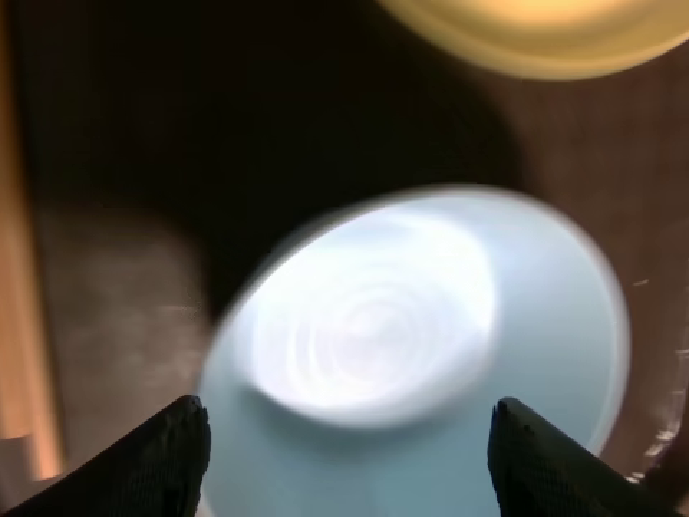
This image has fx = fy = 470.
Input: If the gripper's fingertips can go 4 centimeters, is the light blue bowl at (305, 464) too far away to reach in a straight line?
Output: yes
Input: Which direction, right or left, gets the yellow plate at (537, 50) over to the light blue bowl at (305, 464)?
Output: left
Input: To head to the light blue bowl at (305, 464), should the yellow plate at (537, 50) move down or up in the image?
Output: down
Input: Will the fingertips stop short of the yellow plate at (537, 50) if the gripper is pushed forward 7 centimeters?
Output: yes
